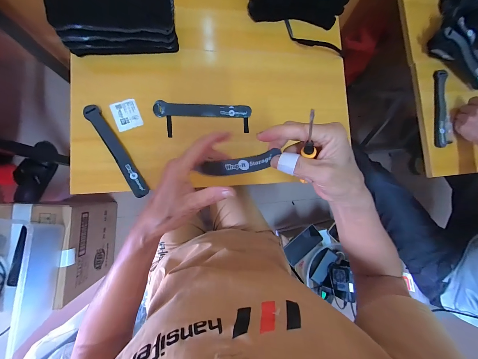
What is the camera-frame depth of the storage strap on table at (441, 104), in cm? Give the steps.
Edges: (440, 69), (441, 147)
Actual size across the line of sight ≈ 19.8 cm
Size in the image = √((441 - 440)² + (147 - 69)²) = 78 px
Focal length ≈ 200 px
Distance = focal length · actual size / size in the image = 200 · 19.8 / 78 = 50.8 cm
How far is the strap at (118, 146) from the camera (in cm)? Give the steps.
Edges: (87, 105), (145, 195)
Actual size across the line of sight ≈ 20.5 cm
Size in the image = √((145 - 87)² + (195 - 105)²) = 107 px
Distance = focal length · actual size / size in the image = 200 · 20.5 / 107 = 38.3 cm
